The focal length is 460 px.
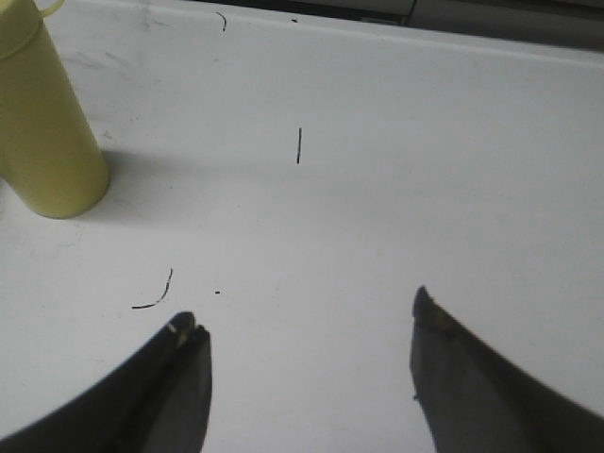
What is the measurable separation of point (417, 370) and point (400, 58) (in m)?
0.412

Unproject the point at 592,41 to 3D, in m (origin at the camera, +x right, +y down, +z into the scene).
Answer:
(0.312, -0.186, 0.498)

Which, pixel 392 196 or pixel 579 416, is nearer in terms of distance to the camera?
pixel 579 416

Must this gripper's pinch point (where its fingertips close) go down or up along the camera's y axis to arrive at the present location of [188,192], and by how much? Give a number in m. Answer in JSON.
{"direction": "up", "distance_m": 0.050}

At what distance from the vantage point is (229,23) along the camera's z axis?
46.4 cm

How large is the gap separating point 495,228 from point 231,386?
0.239 meters

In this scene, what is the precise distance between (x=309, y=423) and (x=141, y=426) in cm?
24.0

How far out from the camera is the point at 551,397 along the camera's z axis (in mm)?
73

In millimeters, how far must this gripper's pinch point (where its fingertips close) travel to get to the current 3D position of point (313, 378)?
203

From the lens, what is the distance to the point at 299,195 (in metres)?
0.374

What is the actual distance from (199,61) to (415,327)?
38.5 cm

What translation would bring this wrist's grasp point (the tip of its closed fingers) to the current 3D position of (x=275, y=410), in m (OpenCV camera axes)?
(-0.018, 0.090, 0.176)

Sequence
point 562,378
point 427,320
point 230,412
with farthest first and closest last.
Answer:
point 562,378 → point 230,412 → point 427,320

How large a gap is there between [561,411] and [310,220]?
29.8 cm

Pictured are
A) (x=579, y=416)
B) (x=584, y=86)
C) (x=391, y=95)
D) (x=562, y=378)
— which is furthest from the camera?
(x=584, y=86)

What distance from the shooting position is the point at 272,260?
344 millimetres

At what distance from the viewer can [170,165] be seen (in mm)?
374

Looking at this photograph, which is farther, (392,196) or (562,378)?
(392,196)

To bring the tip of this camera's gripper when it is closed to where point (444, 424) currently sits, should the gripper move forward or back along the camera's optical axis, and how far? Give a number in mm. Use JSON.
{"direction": "back", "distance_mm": 23}

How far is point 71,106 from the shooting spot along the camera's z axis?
0.281 m

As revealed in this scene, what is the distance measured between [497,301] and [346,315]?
0.376ft

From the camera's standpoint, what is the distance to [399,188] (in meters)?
0.389

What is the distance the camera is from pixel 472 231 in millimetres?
375

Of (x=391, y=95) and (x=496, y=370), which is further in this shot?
(x=391, y=95)

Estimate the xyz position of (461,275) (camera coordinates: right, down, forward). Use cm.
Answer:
(12.3, 4.5, 35.4)

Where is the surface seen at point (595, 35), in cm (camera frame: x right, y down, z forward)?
(31.0, -18.9, 49.1)

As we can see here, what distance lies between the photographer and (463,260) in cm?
36.1
